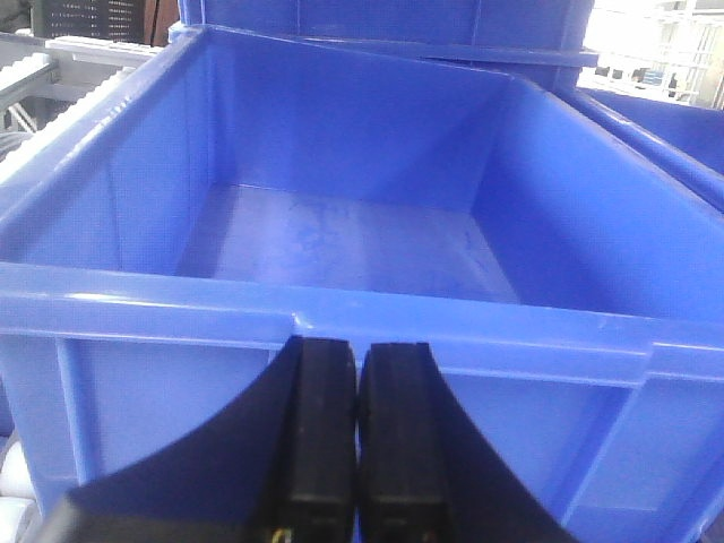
sensor-to-large blue bin @ 345,312 distance (centimetres)	18
the surface at 520,63 depth value (centimetres)	60
the large blue bin @ 345,312 ↔ the surface at 61,180 distance (centimetres)	14
further back: the surface at 61,180 or the surface at 398,137	surface at 398,137
closer: the surface at 612,175 or the surface at 67,446	surface at 67,446
straight-line distance the surface at 520,63 to the surface at 140,55 (centimetres)	70
direct distance the surface at 612,175–the surface at 608,141 (centimetres)	3
